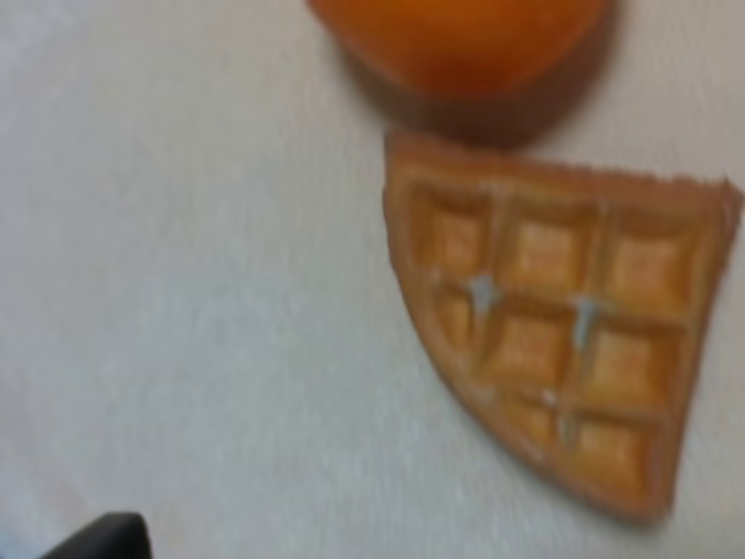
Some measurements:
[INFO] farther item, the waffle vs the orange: the waffle
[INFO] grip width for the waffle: 2.6 in
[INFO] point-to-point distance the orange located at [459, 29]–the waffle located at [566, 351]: 2.8 in
